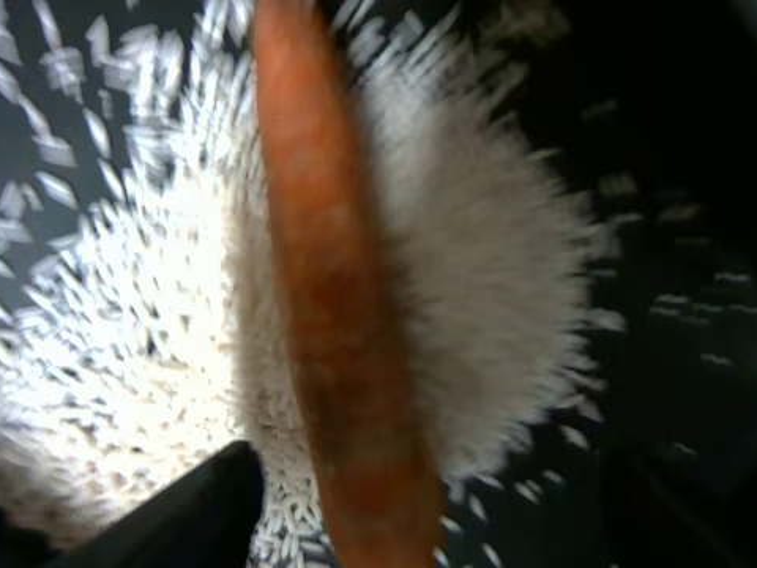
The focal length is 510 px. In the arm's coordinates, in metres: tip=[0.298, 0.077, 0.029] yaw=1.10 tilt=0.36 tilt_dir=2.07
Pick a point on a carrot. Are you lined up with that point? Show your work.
Carrot: at (371, 456)
Where the gripper would land: (413, 447)
Offset right in the image: about -0.008 m
Offset up in the image: about -0.001 m
Image right, in the arm's axes = (cos(yaw), sin(yaw)) = (cos(1.10), sin(1.10)) = (0.454, 0.891)
Image up, in the arm's axes = (-sin(yaw), cos(yaw)) = (-0.891, 0.454)
Move = offset right * image right + offset up * image up = -0.008 * (0.454, 0.891) + (-0.001) * (-0.891, 0.454) = (-0.003, -0.008) m
Goal = tip + move = (0.298, 0.077) + (-0.003, -0.008) = (0.295, 0.069) m
Length of the move = sqrt((-0.003)^2 + (-0.008)^2) = 0.009 m
Lined up (within 0.02 m)? 0.009 < 0.02, so yes
